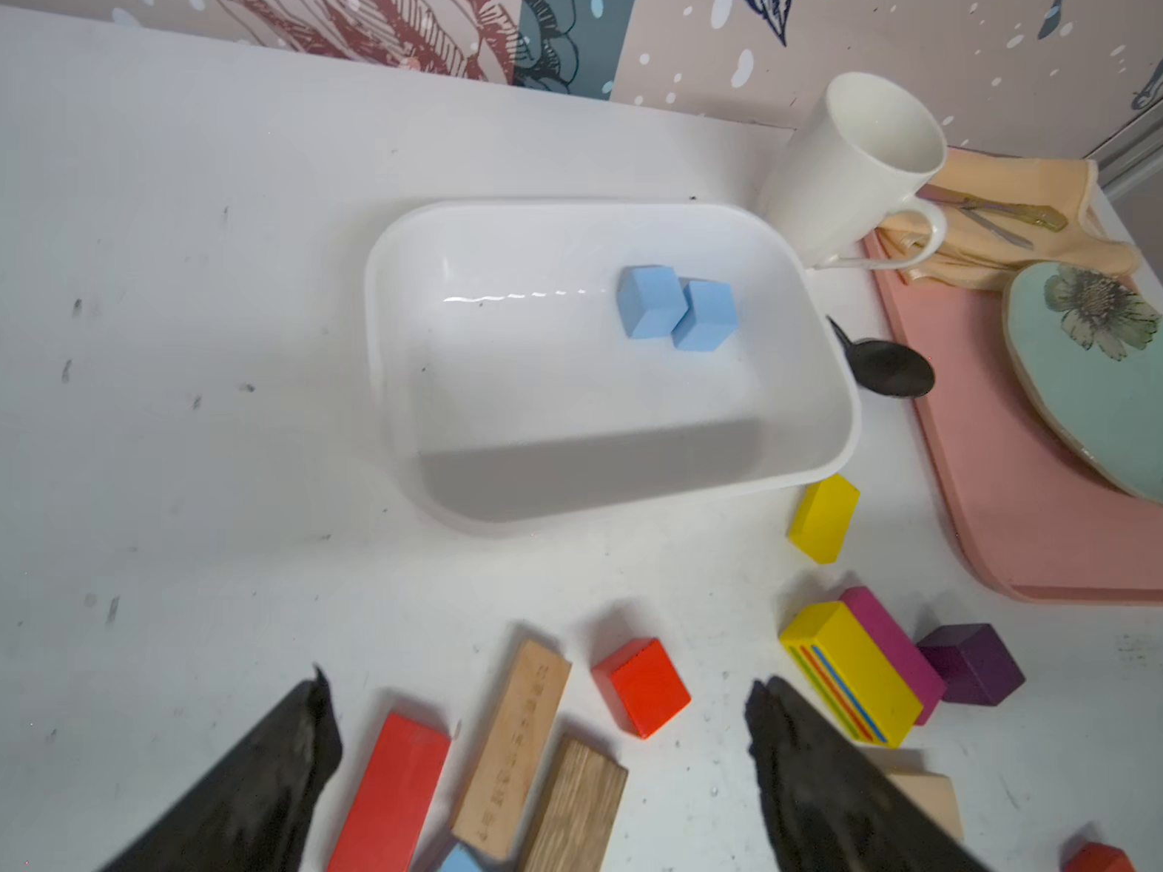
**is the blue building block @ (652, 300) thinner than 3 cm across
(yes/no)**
No

